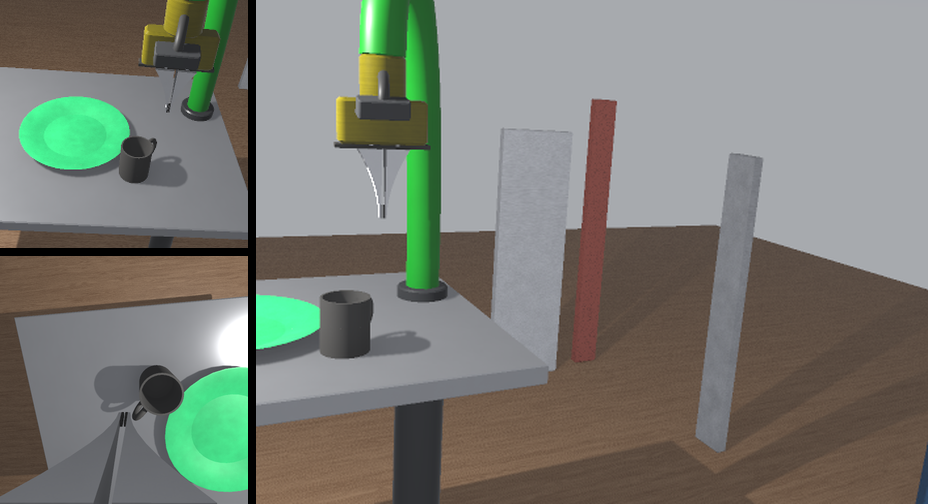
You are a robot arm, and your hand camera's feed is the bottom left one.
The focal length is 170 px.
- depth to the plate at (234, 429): 34 cm
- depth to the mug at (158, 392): 34 cm
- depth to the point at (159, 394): 34 cm
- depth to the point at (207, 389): 32 cm
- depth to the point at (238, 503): 38 cm
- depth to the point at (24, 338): 34 cm
